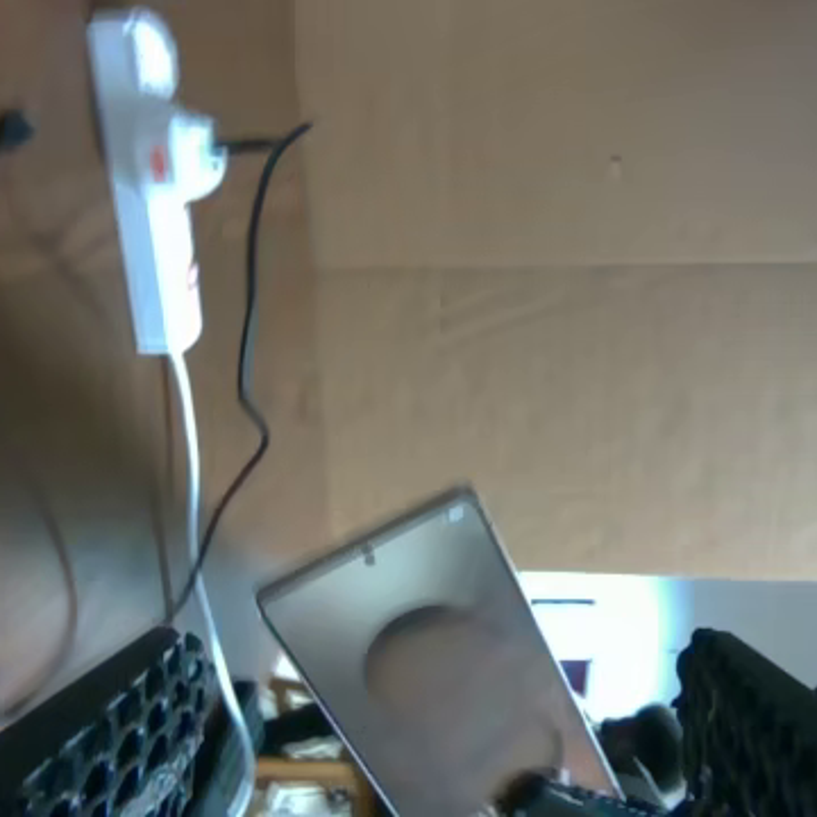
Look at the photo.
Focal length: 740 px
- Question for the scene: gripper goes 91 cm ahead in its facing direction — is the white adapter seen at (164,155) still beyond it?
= no
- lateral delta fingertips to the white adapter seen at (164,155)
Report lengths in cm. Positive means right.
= -16.5
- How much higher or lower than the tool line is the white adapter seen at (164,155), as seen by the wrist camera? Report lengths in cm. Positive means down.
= -1.7
